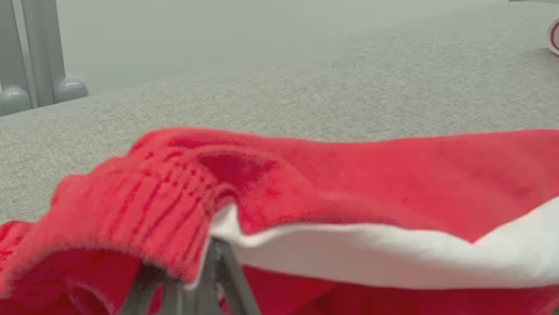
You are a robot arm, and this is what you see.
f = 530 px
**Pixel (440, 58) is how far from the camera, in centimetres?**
Approximately 45.1 centimetres.

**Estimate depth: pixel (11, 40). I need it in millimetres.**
Its depth is about 581 millimetres.

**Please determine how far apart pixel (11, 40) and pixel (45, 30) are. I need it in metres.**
Somewhere around 0.042 metres.

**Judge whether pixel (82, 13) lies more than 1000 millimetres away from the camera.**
nope

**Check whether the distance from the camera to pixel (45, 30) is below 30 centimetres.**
nope

